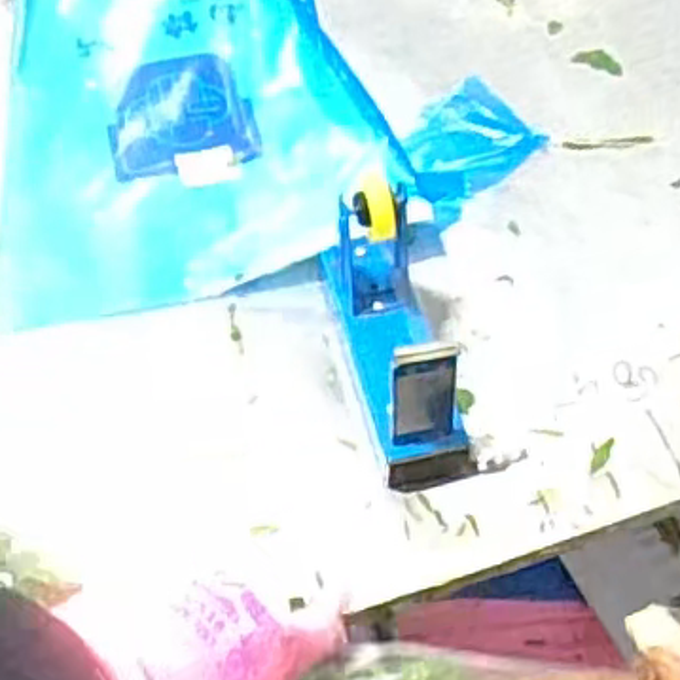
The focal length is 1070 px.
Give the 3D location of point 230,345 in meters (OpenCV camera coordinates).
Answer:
(-0.083, 0.005, 0.818)

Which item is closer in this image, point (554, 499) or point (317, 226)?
point (554, 499)

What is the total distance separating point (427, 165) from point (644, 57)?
232mm

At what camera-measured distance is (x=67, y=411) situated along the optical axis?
76.6 centimetres

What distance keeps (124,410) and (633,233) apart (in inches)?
16.45

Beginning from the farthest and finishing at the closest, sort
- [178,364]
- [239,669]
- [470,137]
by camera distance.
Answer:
1. [470,137]
2. [178,364]
3. [239,669]

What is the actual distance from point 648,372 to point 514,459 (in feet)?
0.41

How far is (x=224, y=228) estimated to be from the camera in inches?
33.88

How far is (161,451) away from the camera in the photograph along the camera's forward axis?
29.94 inches

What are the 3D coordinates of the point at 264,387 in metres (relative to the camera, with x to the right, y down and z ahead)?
(-0.056, 0.036, 0.800)

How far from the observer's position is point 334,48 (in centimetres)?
97.3

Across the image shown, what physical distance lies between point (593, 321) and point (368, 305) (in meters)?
0.17

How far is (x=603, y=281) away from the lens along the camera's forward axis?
82.7 centimetres

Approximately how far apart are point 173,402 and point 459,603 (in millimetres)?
557

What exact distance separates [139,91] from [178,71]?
0.142 ft

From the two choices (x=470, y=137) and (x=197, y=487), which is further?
(x=470, y=137)

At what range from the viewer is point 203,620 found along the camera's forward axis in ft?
1.19

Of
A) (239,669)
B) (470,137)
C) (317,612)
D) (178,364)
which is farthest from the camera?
(470,137)

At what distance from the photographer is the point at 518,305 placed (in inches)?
32.19

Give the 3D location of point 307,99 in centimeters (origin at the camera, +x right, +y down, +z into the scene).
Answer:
(-2.7, -20.3, 92.6)

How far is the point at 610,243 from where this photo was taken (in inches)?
33.36

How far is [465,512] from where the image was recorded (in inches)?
28.64

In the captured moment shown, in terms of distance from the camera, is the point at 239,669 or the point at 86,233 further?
the point at 86,233
